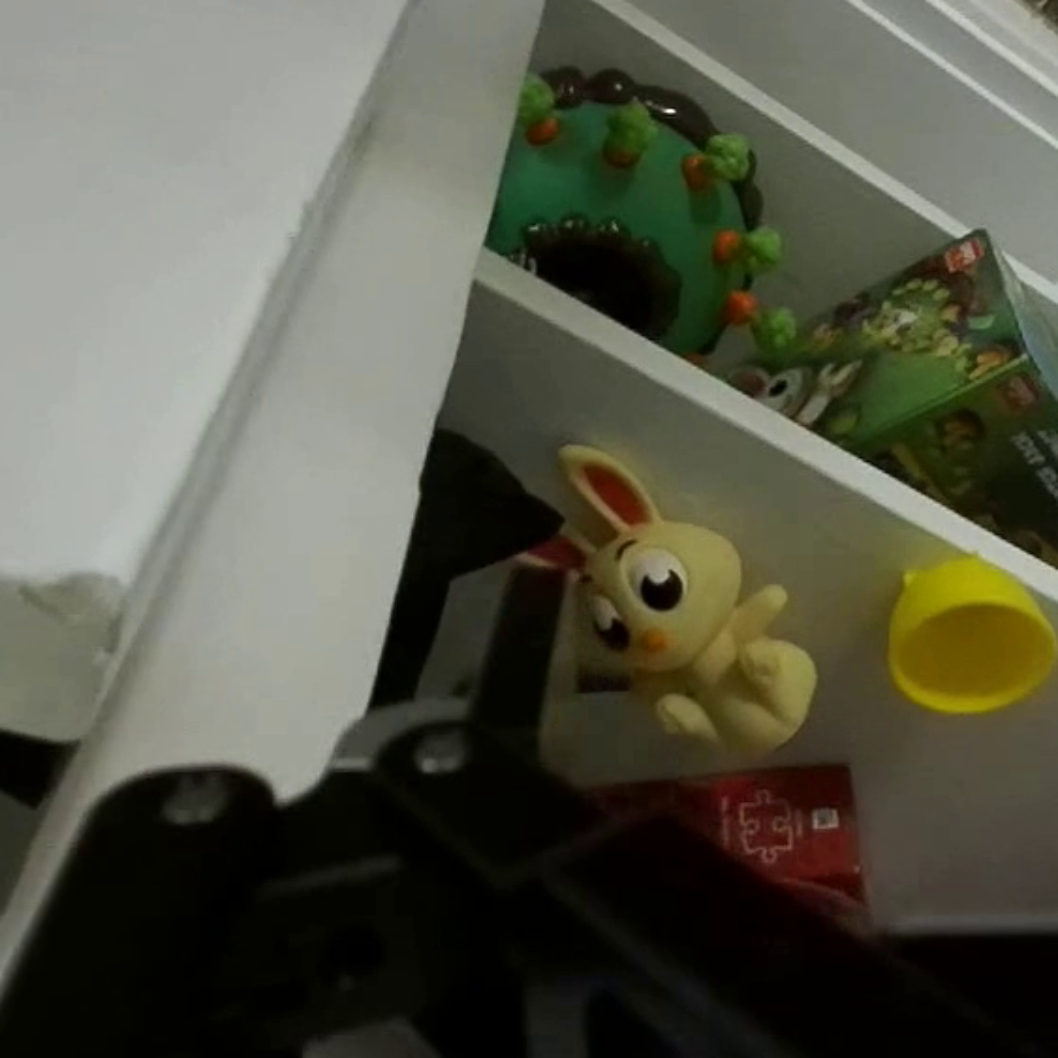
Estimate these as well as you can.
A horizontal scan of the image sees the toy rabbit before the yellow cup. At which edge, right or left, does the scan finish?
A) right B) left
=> A
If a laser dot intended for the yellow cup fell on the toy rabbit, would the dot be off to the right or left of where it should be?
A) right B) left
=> B
